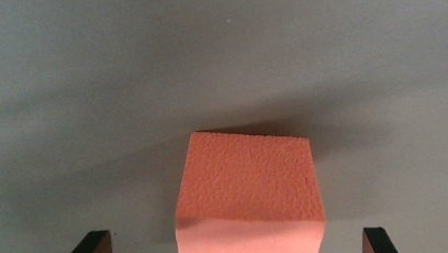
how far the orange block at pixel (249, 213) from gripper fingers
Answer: 1.2 cm away.
